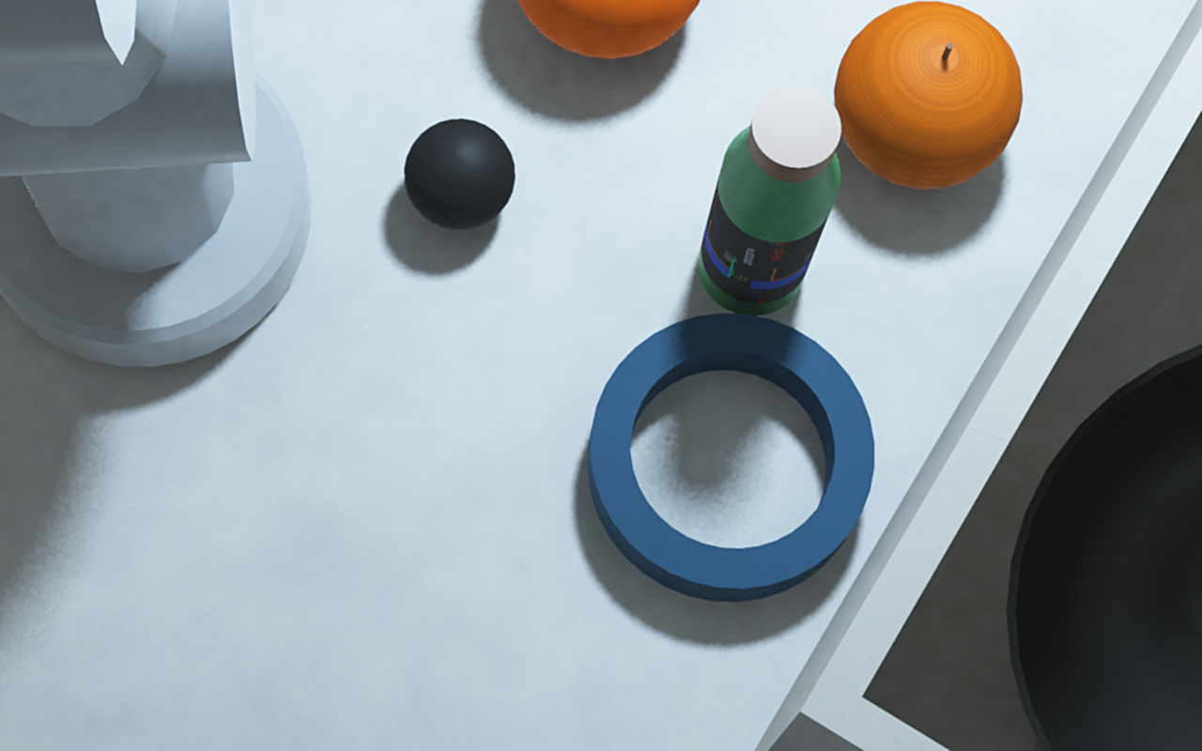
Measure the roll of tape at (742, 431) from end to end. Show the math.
Real size ≈ 10.9 cm
Opposite edges: (654, 580), (802, 333)
Apparent size = sqrt((802 - 654)^2 + (580 - 333)^2) = 288 px
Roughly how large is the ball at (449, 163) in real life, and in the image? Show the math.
Real size ≈ 4.2 cm
Opposite edges: (419, 134), (499, 213)
Apparent size = sqrt((499 - 419)^2 + (213 - 134)^2) = 112 px
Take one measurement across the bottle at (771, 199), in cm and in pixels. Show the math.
Real size ≈ 4.1 cm
Opposite edges: (718, 180), (827, 220)
Apparent size = sqrt((827 - 718)^2 + (220 - 180)^2) = 116 px
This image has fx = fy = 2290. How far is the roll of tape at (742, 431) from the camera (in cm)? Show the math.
Distance = focal length * real size / apparent size = 2290 * 10.9 / 288 = 86.7 cm
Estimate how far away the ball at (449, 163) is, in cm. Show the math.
Distance = focal length * real size / apparent size = 2290 * 4.2 / 112 = 85.9 cm
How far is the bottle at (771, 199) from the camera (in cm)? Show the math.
Distance = focal length * real size / apparent size = 2290 * 4.1 / 116 = 80.9 cm
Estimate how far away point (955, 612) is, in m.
0.854
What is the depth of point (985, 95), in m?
0.854
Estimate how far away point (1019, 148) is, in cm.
91.6
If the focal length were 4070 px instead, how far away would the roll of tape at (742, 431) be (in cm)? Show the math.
Distance = focal length * real size / apparent size = 4070 * 10.9 / 288 = 154.0 cm
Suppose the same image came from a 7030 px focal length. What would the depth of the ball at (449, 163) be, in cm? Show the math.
Distance = focal length * real size / apparent size = 7030 * 4.2 / 112 = 263.6 cm
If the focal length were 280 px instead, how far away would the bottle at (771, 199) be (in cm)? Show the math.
Distance = focal length * real size / apparent size = 280 * 4.1 / 116 = 9.9 cm
